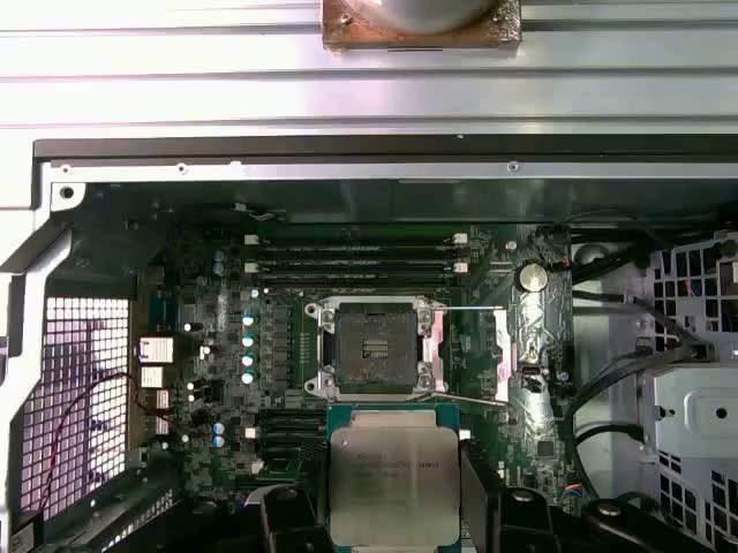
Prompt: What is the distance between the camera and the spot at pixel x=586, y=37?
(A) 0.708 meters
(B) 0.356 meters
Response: B

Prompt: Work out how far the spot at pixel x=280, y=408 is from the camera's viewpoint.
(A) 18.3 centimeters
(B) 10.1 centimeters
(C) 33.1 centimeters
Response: C

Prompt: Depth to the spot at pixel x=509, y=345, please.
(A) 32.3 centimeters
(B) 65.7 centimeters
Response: A

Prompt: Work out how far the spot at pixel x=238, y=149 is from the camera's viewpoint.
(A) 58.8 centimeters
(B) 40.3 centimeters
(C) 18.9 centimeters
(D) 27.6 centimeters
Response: C

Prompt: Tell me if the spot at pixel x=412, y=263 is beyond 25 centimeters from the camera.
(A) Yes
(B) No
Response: A

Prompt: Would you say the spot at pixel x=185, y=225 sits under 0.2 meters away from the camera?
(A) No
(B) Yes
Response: A

